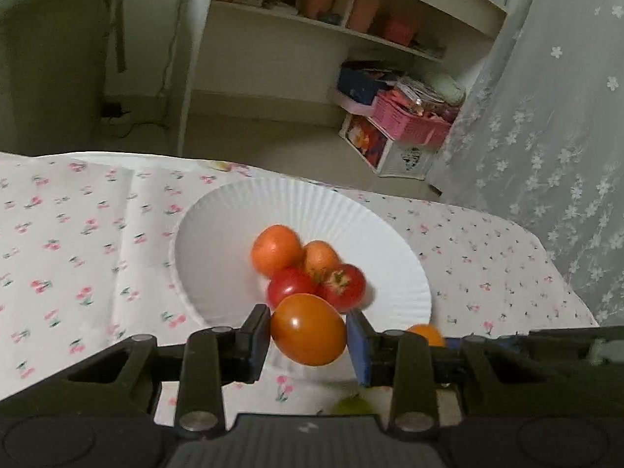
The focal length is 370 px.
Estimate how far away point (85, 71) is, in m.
0.577
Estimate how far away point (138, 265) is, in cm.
27.5
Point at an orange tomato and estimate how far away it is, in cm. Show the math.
Location: (309, 330)
Endpoints: (284, 354), (332, 307)
Size in the image = sqrt((332 - 284)^2 + (354 - 307)^2) = 67 px
Physical size ≈ 2.7 cm
Depth = focal length * physical size / size in the image = 370 * 2.7 / 67 = 14.9 cm
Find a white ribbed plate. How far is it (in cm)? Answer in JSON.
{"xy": [219, 230], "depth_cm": 29.9}
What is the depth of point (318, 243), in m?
0.306
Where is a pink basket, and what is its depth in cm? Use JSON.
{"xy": [418, 130], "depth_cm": 117.9}
